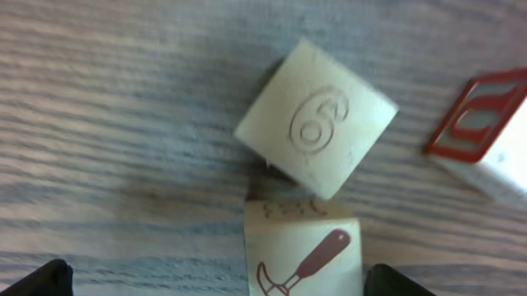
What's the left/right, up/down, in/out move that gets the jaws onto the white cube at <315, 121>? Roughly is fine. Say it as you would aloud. twenty-two millimetres to the right, forty millimetres up, twelve millimetres forward
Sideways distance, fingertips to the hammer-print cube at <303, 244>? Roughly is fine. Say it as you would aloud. twenty millimetres to the right
